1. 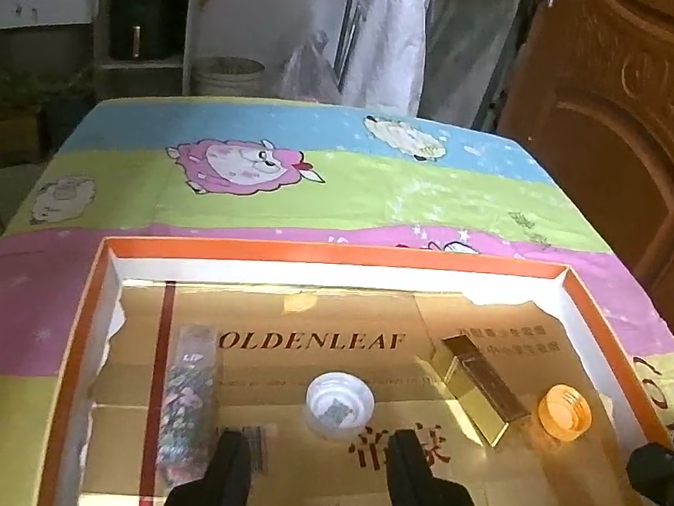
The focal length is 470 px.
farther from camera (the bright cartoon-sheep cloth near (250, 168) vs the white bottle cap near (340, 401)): The bright cartoon-sheep cloth.
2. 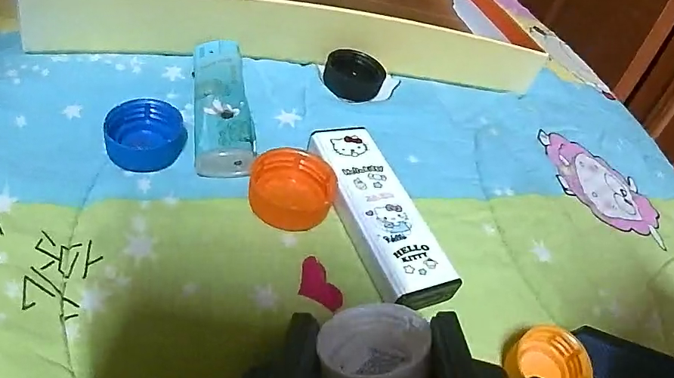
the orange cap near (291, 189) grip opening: 3 cm.
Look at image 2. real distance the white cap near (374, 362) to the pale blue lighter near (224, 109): 11 cm.
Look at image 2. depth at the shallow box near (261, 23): 20 cm.
